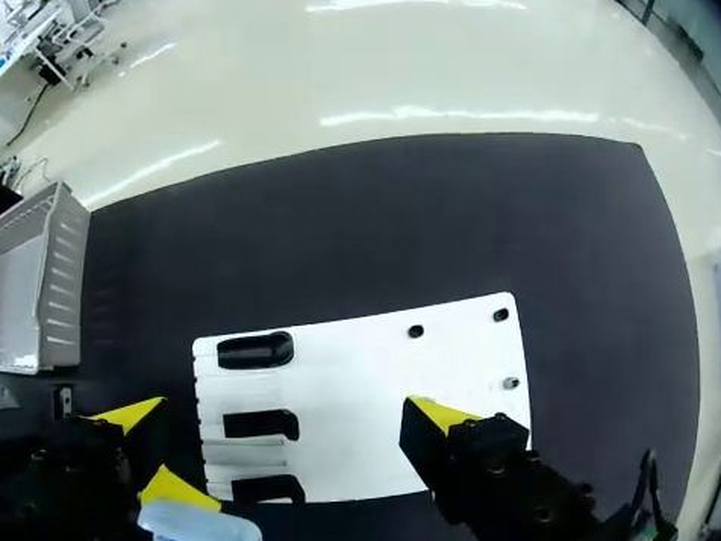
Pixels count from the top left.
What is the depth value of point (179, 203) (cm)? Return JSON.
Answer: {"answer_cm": 31.2}
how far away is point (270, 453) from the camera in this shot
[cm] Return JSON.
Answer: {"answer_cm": 22.9}
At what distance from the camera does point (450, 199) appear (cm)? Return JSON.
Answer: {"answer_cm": 30.5}
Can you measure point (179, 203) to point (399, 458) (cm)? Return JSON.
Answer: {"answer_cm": 34.0}
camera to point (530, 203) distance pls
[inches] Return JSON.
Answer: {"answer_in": 12.0}
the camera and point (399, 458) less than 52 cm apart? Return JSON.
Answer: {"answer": true}
